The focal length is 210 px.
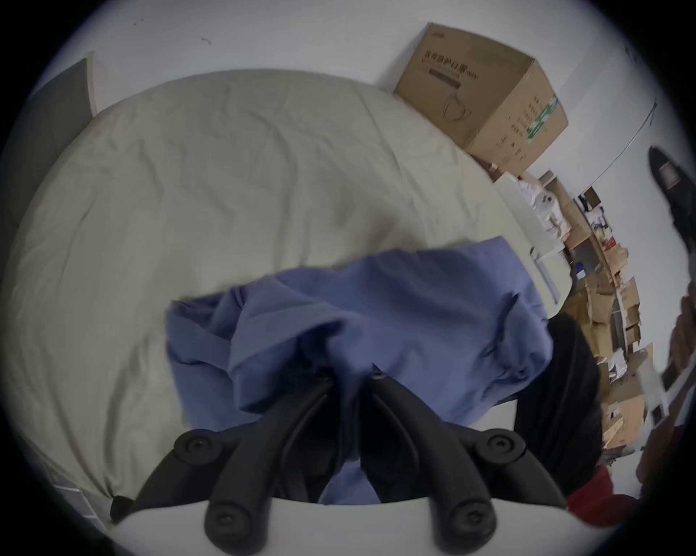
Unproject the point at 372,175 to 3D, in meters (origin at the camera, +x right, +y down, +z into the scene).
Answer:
(0.035, -0.152, 0.275)

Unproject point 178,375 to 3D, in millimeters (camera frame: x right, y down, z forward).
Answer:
(-124, 70, 105)

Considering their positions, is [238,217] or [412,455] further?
[238,217]

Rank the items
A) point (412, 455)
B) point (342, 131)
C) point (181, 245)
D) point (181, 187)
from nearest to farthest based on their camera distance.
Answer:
point (412, 455) → point (181, 245) → point (181, 187) → point (342, 131)

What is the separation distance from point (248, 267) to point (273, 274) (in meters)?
0.023

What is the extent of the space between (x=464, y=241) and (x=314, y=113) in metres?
0.382

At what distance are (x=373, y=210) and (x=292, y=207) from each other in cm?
9.7

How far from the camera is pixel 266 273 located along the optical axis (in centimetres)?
16.6

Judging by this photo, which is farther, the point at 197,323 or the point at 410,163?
the point at 410,163

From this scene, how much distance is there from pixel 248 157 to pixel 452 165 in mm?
461

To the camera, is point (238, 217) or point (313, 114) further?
point (313, 114)

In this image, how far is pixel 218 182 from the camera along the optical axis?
0.189m

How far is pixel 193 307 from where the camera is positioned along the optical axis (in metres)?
0.129

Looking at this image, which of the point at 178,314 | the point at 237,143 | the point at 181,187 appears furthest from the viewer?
the point at 237,143

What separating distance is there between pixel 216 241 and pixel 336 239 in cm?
11.6

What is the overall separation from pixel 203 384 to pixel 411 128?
676mm

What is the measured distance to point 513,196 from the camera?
46.1 centimetres

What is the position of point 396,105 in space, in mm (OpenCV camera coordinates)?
(181, -655, 578)

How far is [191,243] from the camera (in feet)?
0.500

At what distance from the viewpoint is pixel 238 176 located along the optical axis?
200mm

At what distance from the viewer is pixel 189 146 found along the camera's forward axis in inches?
7.86

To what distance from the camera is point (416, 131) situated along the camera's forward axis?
1.517 feet

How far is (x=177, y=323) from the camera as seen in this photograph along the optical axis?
115 mm
